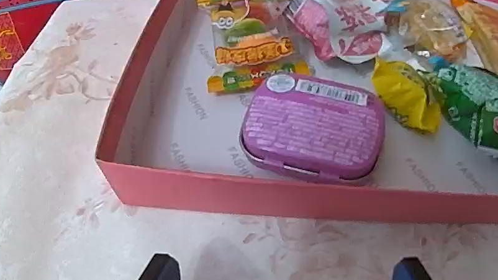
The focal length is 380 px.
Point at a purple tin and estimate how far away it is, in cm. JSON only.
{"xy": [313, 131], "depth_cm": 15.0}
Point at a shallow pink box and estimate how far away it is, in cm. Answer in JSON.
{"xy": [362, 201], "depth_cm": 13.0}
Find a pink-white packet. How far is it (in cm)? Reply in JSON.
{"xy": [340, 8], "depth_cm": 17.0}
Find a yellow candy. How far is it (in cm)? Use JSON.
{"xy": [403, 95], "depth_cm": 16.1}
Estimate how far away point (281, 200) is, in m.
0.133
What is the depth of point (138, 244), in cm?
13.9
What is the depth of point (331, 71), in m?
0.187
